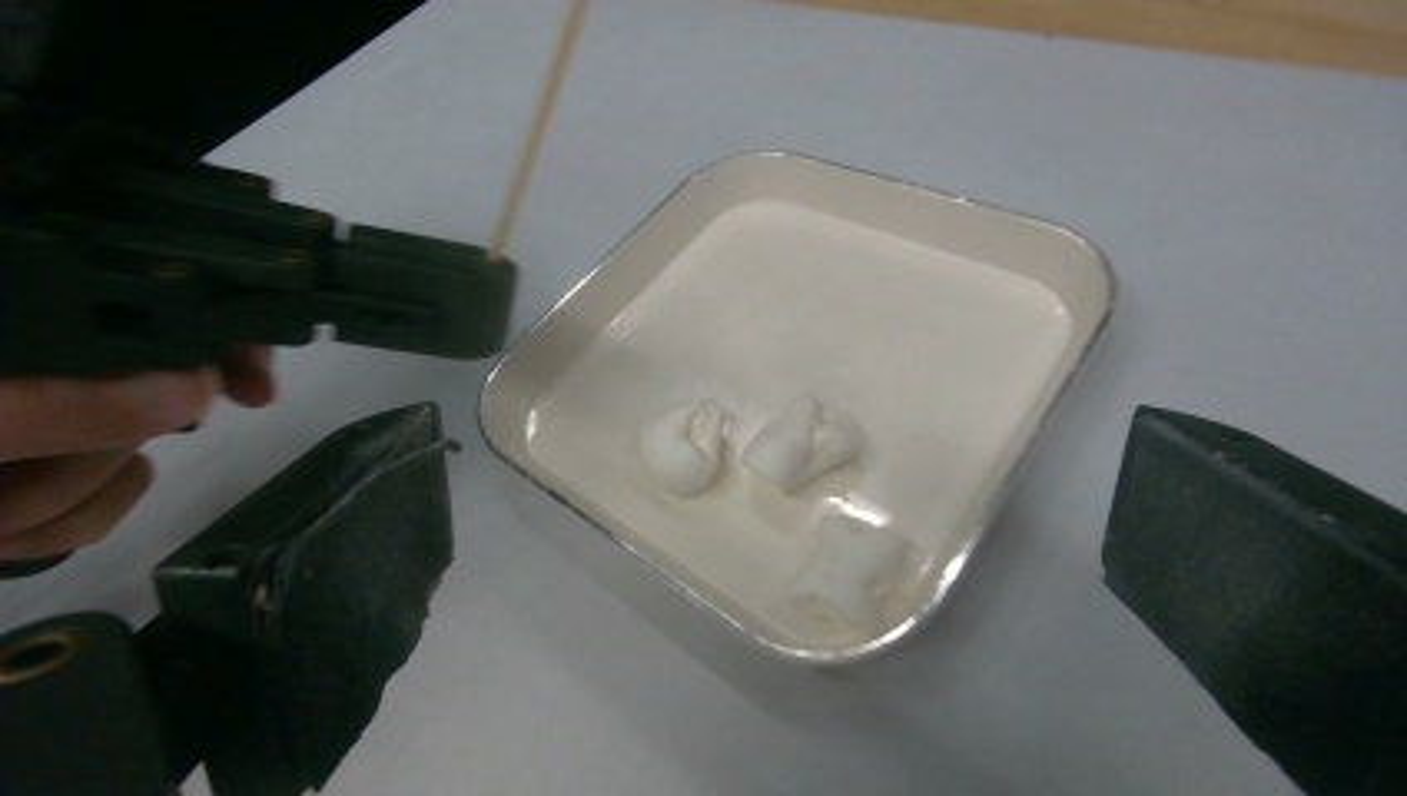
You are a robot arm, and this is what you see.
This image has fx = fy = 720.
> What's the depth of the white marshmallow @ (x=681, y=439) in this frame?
approximately 8 inches
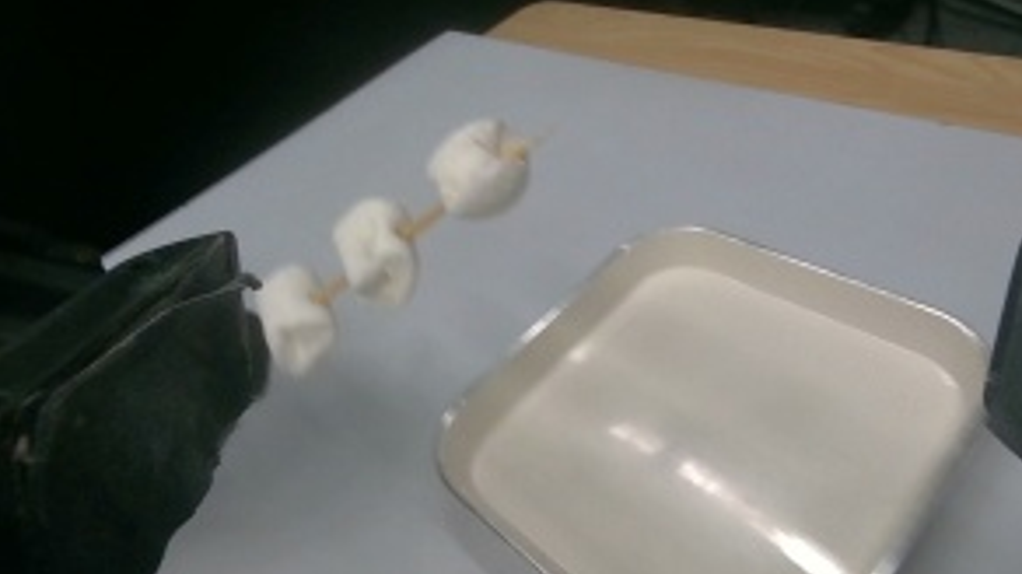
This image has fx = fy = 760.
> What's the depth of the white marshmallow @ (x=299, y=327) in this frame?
approximately 8 inches
